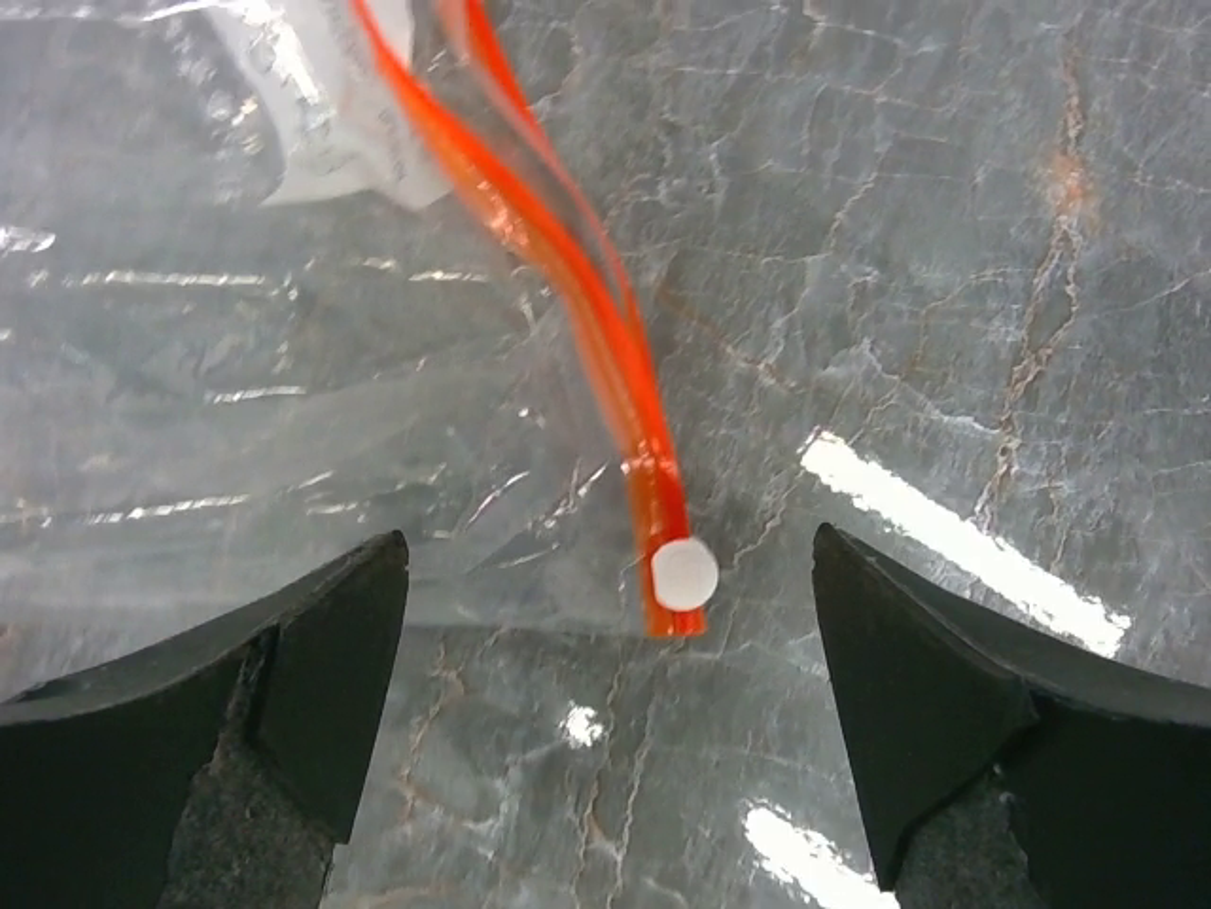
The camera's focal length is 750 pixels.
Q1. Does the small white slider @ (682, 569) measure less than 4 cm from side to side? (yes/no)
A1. yes

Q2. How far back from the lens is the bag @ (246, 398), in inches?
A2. Estimated at 7.5 in.

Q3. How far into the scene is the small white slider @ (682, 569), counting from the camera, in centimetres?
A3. The camera is 16.6 cm from the small white slider @ (682, 569).

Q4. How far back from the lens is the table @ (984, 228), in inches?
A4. Roughly 7.0 in.

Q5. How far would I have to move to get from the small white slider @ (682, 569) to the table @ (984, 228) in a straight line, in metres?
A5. I get 0.111 m.

